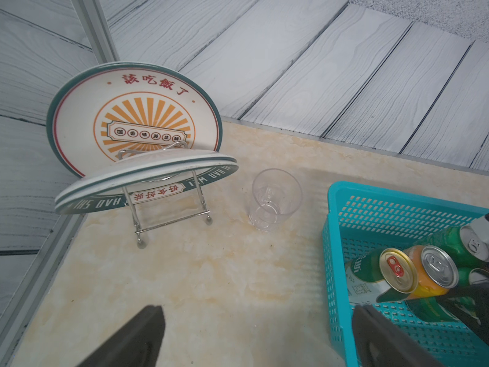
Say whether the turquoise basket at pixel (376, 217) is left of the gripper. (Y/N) N.
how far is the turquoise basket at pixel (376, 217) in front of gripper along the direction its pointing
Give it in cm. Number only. 25.2
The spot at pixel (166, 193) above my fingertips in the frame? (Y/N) Y.
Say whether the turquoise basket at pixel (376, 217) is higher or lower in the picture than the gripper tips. Higher.
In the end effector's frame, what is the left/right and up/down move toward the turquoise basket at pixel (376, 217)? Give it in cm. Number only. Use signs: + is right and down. [22.8, 11.8]
